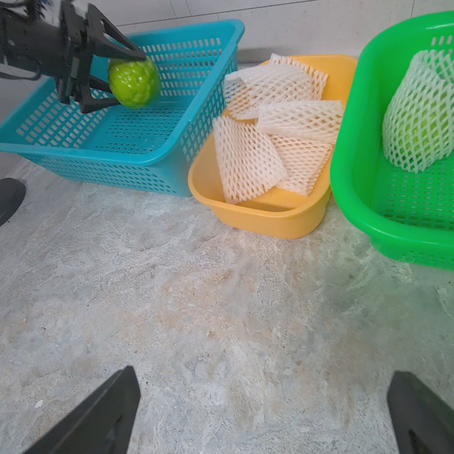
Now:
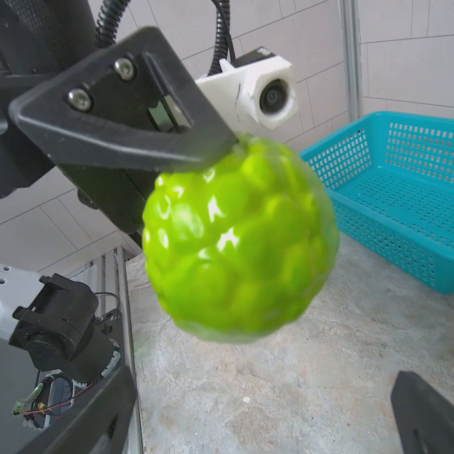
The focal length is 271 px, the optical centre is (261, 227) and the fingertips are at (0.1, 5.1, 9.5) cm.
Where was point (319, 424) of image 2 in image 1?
[112, 370]
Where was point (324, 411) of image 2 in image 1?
[114, 356]
